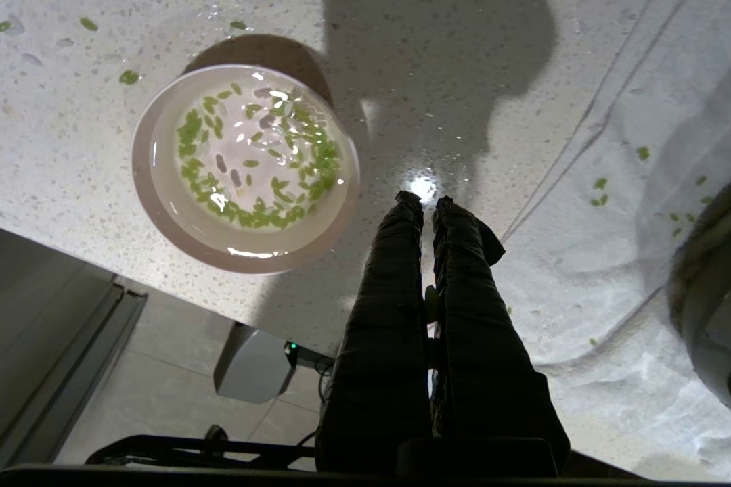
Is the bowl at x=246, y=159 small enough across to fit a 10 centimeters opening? No.
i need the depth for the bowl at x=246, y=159 27.8 centimeters or so.
